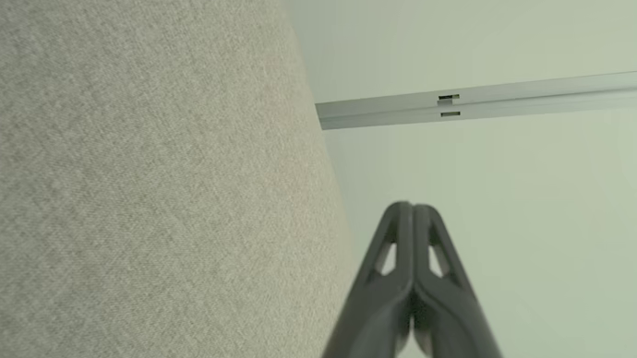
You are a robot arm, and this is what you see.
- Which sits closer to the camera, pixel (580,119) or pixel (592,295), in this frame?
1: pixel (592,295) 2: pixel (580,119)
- 2
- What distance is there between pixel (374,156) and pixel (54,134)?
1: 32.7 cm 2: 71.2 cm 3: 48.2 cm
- 2
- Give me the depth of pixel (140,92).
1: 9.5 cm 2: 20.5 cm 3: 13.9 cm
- 2
